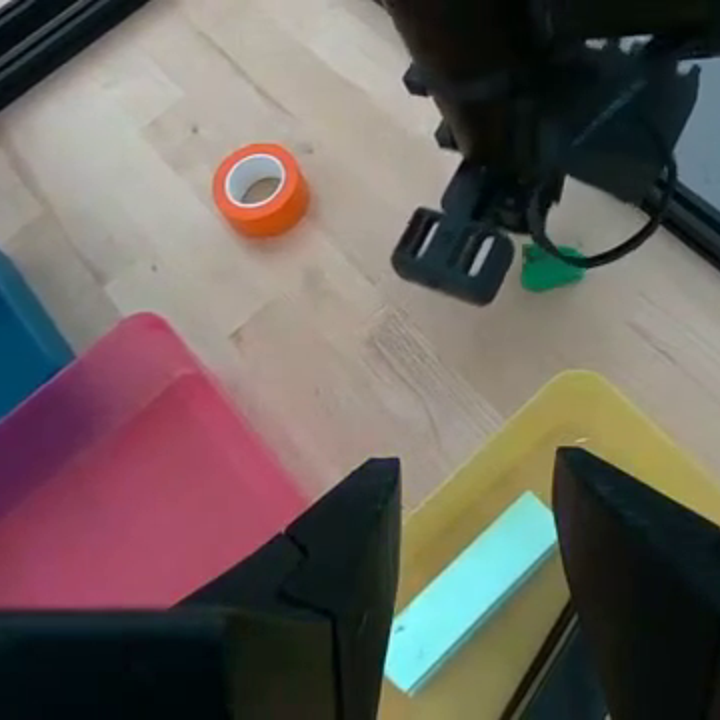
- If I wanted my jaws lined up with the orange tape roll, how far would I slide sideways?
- 11.8 cm left
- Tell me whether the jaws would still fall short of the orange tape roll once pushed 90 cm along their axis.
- No
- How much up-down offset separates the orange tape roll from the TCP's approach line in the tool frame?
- 3.0 cm up
